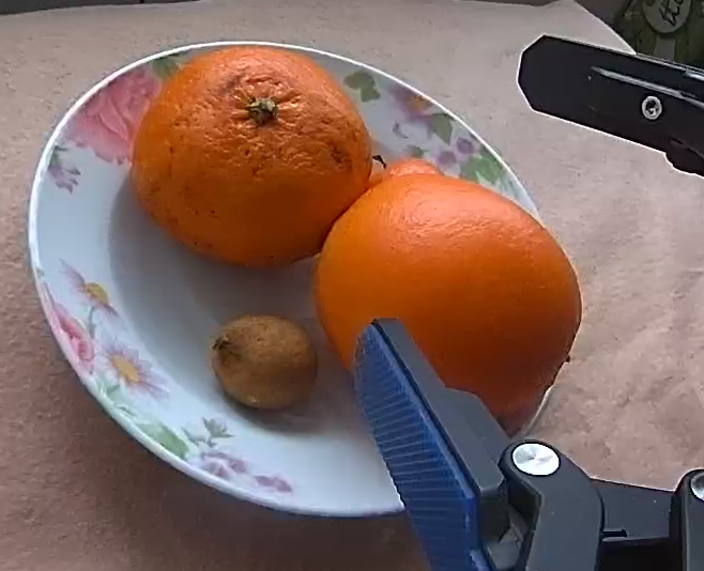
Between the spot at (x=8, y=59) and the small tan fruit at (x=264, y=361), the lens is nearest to the small tan fruit at (x=264, y=361).
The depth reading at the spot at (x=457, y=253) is 16.2 cm.
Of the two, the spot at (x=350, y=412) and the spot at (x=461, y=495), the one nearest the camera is the spot at (x=461, y=495).
